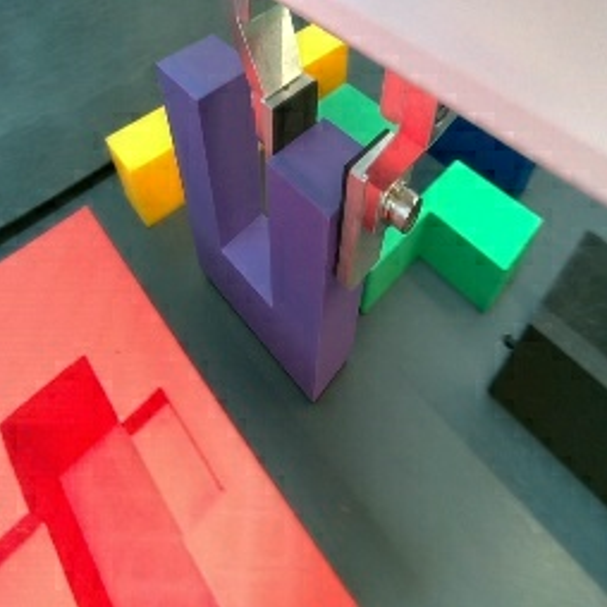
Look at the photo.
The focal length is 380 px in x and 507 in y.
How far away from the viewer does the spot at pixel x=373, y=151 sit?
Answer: 0.119m
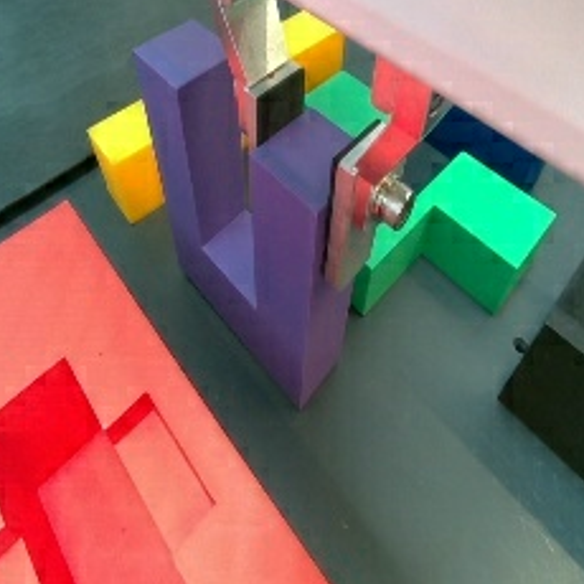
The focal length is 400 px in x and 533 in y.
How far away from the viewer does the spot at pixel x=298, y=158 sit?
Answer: 0.137m
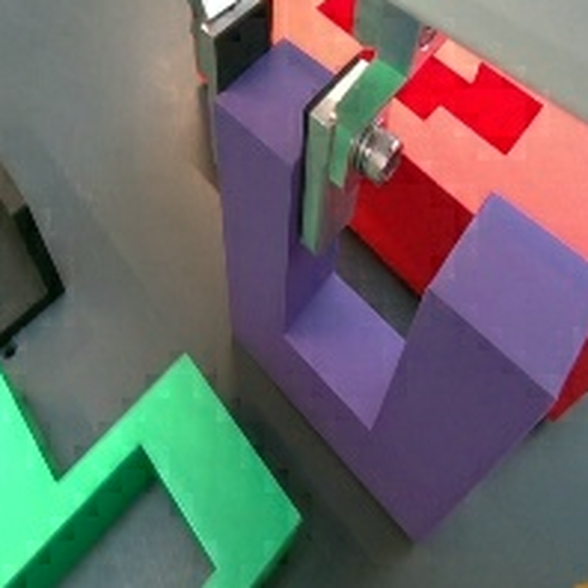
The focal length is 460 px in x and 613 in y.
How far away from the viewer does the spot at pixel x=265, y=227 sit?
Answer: 0.154m
